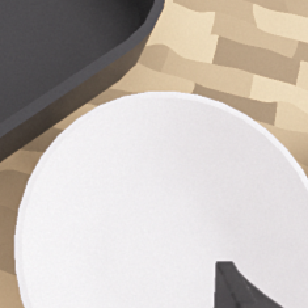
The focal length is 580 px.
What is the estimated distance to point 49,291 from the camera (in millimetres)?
260

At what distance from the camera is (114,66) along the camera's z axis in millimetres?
283

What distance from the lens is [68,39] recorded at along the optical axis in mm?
315

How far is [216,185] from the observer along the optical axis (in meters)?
0.307

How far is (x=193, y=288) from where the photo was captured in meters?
0.294

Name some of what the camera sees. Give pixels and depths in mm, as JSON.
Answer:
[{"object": "bowl", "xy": [157, 243], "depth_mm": 295}]
